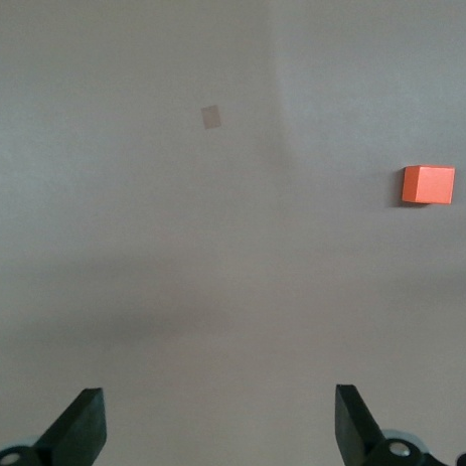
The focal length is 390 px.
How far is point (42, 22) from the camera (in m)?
0.525
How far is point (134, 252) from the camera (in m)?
0.577
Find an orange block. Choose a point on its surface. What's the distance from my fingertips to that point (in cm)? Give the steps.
Where the fingertips would meet: at (222, 393), depth ≈ 16.4 cm
Orange block: at (428, 183), depth ≈ 51.3 cm
Forward = object depth − fingertip depth = 51.3 − 16.4 = 34.9 cm
Right of the fingertips ≈ 25.0 cm
Down from the fingertips ≈ -14.5 cm
Total distance = √(forward² + right² + down²) = √(34.9² + 25.0² + (-14.5)²) = 45.3 cm
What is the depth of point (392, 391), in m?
0.613
